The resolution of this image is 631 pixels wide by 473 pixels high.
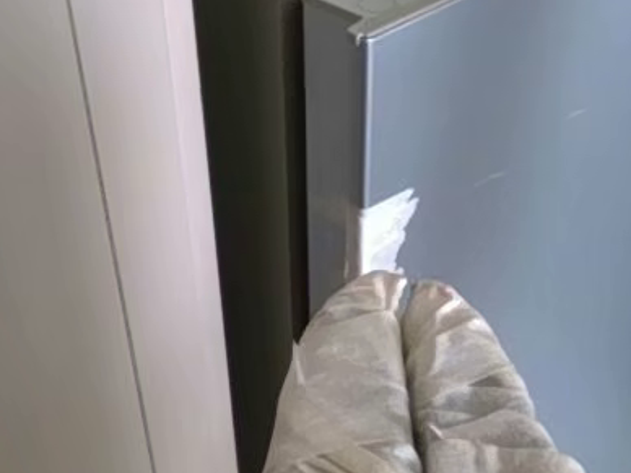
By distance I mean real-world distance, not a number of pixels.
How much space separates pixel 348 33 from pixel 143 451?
0.29m

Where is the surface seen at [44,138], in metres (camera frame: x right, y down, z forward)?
(-0.120, -0.042, 0.478)

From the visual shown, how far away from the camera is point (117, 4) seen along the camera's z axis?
0.48 metres

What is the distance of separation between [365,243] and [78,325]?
0.504ft

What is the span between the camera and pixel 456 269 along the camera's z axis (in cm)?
64.2

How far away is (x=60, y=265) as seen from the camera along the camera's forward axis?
51.9 centimetres

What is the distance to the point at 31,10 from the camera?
0.45 meters

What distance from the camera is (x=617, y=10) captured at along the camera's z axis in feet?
2.10

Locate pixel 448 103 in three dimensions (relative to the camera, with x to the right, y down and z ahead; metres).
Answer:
(0.066, -0.067, 0.556)

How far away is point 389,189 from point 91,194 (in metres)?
0.15

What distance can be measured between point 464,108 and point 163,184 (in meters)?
0.16

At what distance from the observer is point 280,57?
535 mm

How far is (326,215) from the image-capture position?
1.857 feet

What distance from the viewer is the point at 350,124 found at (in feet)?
1.70

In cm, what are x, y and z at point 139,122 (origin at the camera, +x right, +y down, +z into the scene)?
(-8.5, -5.4, 52.0)

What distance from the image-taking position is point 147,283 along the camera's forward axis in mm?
574

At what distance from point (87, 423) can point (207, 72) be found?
20.2 centimetres
